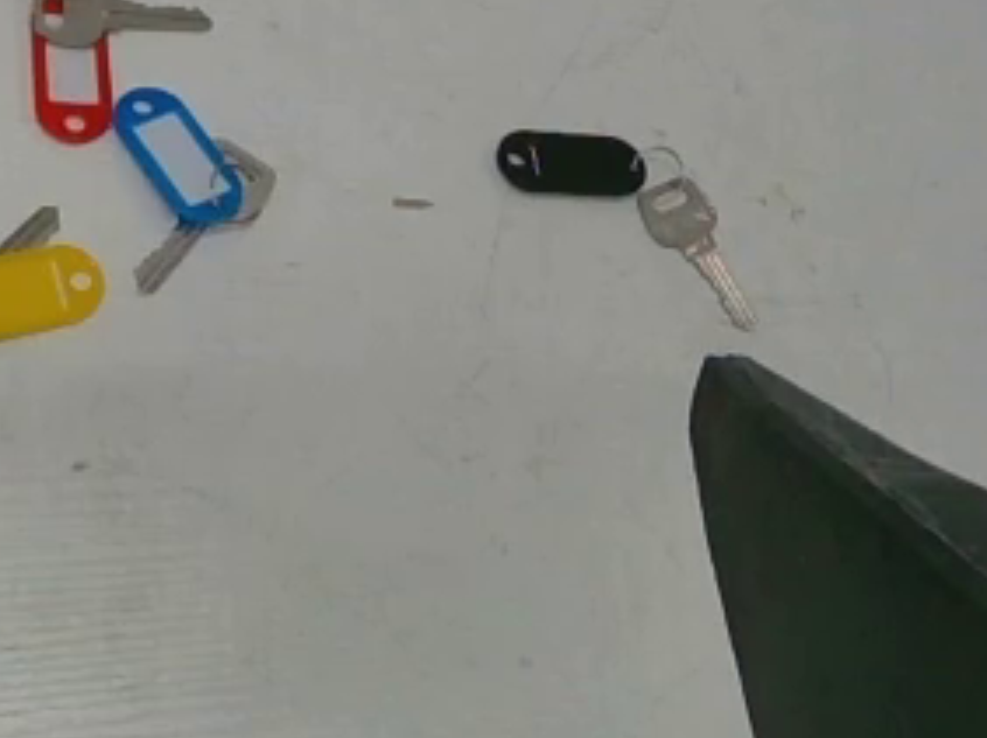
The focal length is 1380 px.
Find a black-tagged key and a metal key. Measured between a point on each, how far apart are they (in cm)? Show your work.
Black-tagged key: pixel (547, 162), depth ≈ 41.8 cm
Metal key: pixel (680, 215), depth ≈ 42.7 cm
Difference in the image plane ≈ 4.5 cm
Depth difference = 42.7 - 41.8 = 0.9 cm
Distance = √(difference in the image plane² + depth difference²) = √(4.5² + 0.9²) = 4.6 cm
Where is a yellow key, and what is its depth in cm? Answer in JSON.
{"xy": [1, 295], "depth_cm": 35.6}
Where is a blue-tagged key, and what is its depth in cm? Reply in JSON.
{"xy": [159, 127], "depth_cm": 39.0}
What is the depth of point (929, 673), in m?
0.09
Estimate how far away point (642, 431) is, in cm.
39.2
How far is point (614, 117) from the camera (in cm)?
43.7
